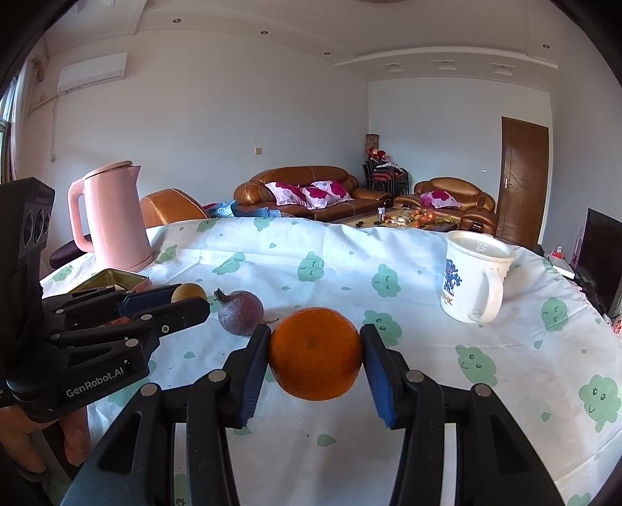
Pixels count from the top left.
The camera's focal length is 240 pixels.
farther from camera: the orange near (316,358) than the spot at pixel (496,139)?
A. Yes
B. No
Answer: B. No
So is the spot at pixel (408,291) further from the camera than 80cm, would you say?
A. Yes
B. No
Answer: B. No
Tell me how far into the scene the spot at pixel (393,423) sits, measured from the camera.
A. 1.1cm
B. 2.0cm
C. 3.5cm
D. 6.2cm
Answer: D. 6.2cm
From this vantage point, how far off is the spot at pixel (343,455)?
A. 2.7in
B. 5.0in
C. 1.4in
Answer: B. 5.0in
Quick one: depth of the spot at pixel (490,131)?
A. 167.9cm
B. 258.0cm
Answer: B. 258.0cm
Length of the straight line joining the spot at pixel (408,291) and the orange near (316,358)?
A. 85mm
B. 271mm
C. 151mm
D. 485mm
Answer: B. 271mm
